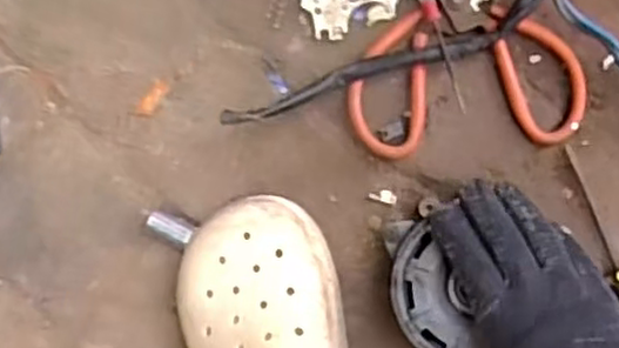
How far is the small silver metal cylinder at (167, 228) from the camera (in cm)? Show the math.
Endpoints: (148, 215), (191, 238)
Physical size ≈ 3.4 cm
Size in the image = sqrt((191 - 148)^2 + (238 - 215)^2) = 49 px
Focal length ≈ 840 px
Depth = focal length * physical size / size in the image = 840 * 3.4 / 49 = 58.3 cm
